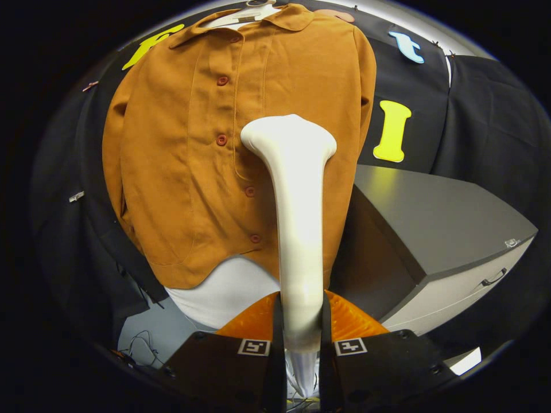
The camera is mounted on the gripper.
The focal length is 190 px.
straight-line distance the grey cabinet at x=437, y=229 to the orange shirt at x=190, y=172 (mm): 315
the white garment steamer at x=297, y=229 camera range (mm): 127
range the surface at x=207, y=104 to the white garment steamer at x=297, y=229 (mm): 214
depth of the orange shirt at x=190, y=172 (mm): 242
